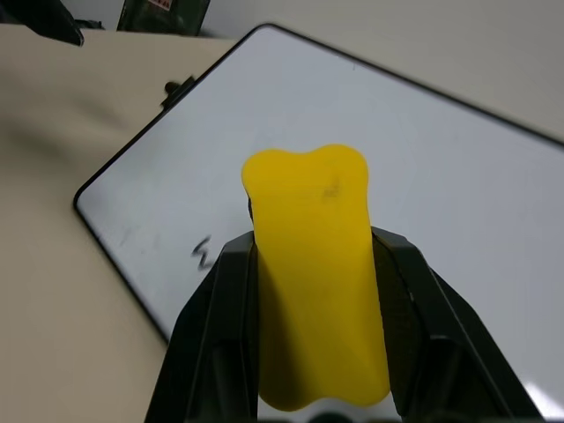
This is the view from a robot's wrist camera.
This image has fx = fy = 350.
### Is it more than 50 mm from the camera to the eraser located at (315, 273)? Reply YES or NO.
YES

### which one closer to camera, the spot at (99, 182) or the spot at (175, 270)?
spot at (175, 270)

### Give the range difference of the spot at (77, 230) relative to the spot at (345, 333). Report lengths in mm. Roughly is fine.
118

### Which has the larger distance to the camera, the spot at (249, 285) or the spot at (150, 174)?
spot at (150, 174)

